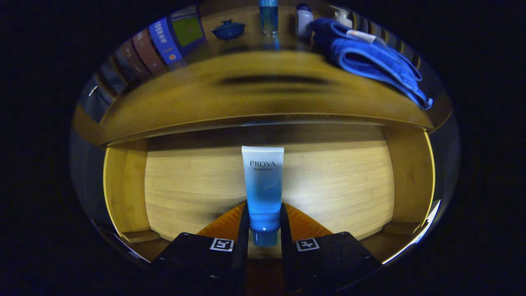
> Give the 3D coordinates of the white-to-blue squeeze tube relative to the camera origin, in cm, with the axis convention x right, y down, z forward.
(-0.2, 3.2, 11.6)
